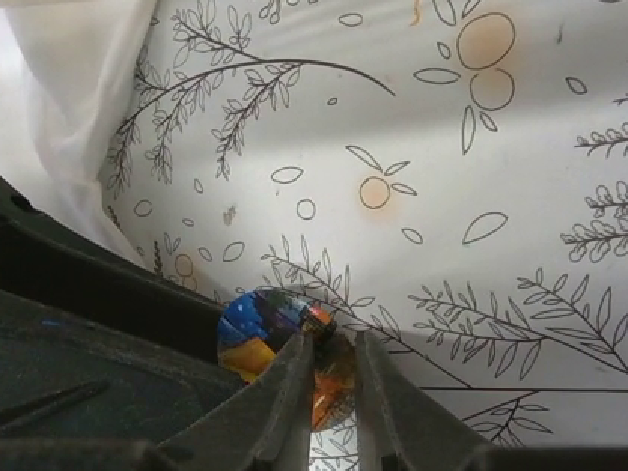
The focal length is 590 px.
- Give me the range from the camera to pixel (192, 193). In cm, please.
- Maybe 18.8cm.
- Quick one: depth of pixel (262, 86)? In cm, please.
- Depth: 16.5cm.
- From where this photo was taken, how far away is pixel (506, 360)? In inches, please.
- I'd say 5.0in.
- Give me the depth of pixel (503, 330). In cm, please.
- I'd say 12.7cm.
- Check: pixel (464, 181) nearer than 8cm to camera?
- no
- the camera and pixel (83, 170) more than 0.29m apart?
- no
